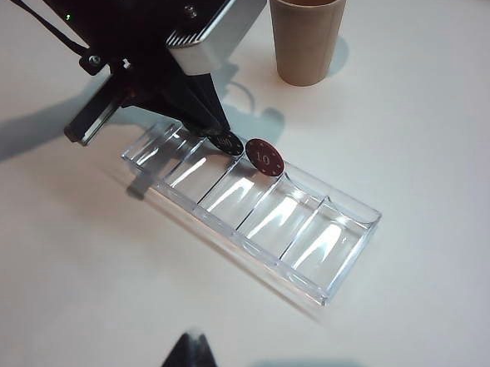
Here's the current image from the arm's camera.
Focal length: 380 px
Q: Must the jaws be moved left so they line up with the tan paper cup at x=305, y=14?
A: no
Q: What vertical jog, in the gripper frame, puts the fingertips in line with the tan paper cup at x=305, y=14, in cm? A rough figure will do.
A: up: 4
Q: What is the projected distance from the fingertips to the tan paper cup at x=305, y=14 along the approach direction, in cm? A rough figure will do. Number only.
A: 27
